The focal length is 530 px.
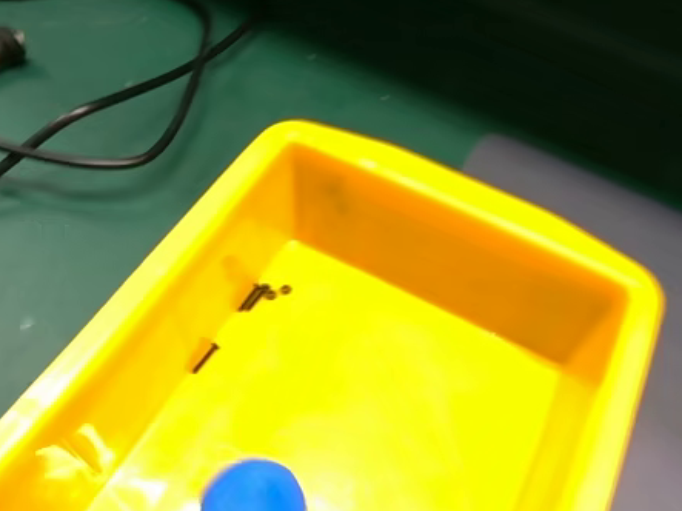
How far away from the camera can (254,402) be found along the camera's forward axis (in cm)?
20.2

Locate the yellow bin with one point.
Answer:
[611, 377]

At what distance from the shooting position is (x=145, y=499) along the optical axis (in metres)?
0.182

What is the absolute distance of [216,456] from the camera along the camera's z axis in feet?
0.626

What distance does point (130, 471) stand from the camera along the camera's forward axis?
7.34 inches
